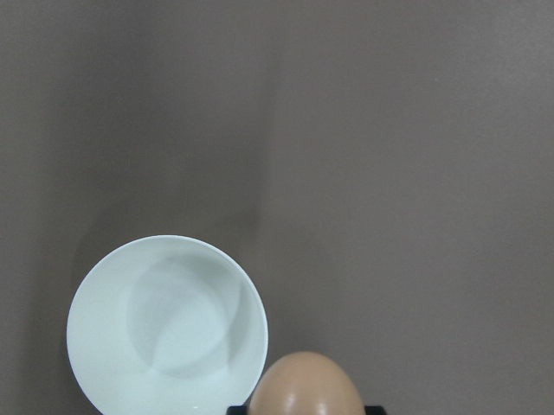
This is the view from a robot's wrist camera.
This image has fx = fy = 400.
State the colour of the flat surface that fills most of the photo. The surface is a dark brownish grey.
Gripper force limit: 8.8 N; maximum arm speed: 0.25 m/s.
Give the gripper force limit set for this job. 8.8 N
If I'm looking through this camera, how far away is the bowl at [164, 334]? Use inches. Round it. Somewhere near 11 in.
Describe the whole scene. A pale, round bowl sits on a plain dark grey-brown surface, seen from above, and it looks empty. At the bottom edge, a rounded orange-tan object is partly in view, with small dark parts on either side of it. The rest of the surface is bare.
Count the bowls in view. One bowl.
